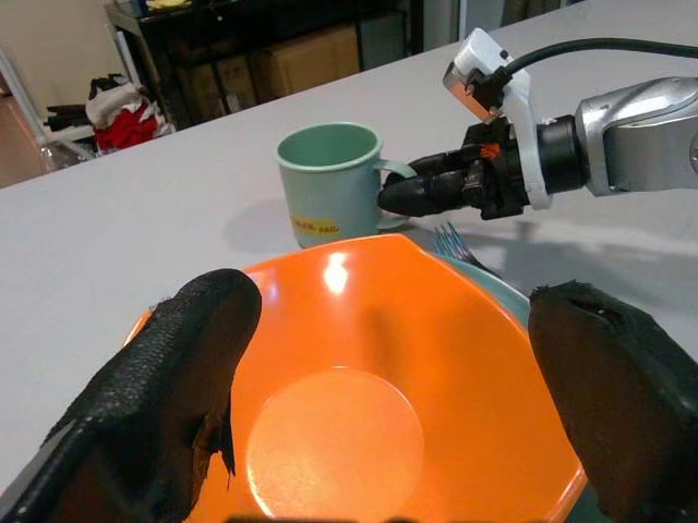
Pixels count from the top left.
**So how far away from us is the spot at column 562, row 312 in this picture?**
8.5 cm

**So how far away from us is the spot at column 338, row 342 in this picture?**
25.7 cm

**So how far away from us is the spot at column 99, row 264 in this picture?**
39.1 cm

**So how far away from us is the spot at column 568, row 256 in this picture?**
32.8 cm

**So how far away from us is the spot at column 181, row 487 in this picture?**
6.8 cm

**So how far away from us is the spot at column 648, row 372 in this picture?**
6.4 cm

